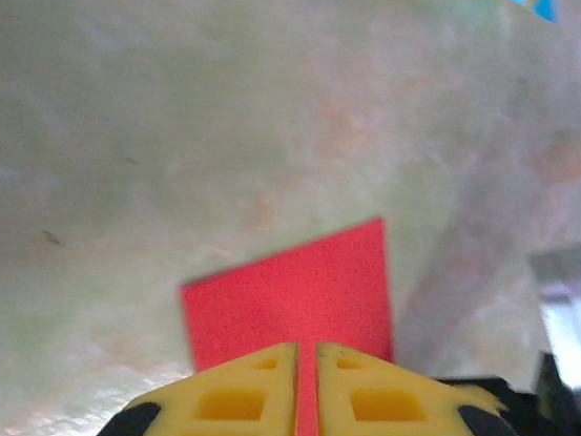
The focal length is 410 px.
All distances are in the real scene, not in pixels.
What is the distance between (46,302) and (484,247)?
229mm

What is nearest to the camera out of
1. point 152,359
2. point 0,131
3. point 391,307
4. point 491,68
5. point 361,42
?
point 0,131

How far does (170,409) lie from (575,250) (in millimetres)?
160

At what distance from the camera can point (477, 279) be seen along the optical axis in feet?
0.812

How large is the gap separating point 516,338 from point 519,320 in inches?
0.51

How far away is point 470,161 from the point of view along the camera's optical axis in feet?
0.747

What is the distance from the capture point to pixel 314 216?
6.58 inches

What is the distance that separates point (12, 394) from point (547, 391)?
0.646 feet

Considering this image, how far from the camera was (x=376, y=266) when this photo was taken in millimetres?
193

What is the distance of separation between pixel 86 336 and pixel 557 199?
322 mm

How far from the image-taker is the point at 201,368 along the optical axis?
5.75 inches

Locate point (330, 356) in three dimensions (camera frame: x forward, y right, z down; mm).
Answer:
(81, 8, 27)

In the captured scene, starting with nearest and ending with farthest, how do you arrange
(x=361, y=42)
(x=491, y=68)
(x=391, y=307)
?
(x=361, y=42)
(x=391, y=307)
(x=491, y=68)

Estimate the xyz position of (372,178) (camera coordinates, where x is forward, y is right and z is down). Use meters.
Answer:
(0.184, 0.037, -0.018)

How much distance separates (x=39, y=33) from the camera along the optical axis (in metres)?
0.106

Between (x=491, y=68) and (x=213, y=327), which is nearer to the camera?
(x=213, y=327)

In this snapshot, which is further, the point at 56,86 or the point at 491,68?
the point at 491,68

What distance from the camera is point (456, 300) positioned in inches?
9.33

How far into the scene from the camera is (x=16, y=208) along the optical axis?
10.9cm

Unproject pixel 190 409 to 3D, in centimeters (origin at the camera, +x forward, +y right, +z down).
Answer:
(6.6, -1.6, 3.0)

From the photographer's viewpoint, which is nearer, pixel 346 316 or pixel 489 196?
pixel 346 316

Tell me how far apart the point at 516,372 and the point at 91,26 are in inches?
13.02

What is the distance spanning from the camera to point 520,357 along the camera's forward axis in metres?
0.297
